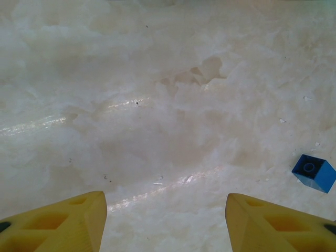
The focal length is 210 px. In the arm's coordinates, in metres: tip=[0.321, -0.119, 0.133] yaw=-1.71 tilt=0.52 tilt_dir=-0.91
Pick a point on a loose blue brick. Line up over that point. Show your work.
Loose blue brick: at (314, 174)
Going straight down, the gripper lands at: (121, 151)
Offset right in the picture: about 0.243 m
Offset up in the picture: about -0.041 m
Picture right, in the arm's axes = (cos(yaw), sin(yaw)) = (cos(-1.71), sin(-1.71)) = (-0.139, -0.990)
Picture up, in the arm's axes = (-sin(yaw), cos(yaw)) = (0.990, -0.139)
Move = offset right * picture right + offset up * picture up = 0.243 * (-0.139, -0.990) + (-0.041) * (0.990, -0.139) = (-0.074, -0.235) m
Target = tip + move = (0.321, -0.119) + (-0.074, -0.235) = (0.247, -0.354) m
Distance to move = sqrt((-0.074)^2 + (-0.235)^2) = 0.246 m
Lined up already (within 0.02 m)? 0.246 >= 0.02, so no
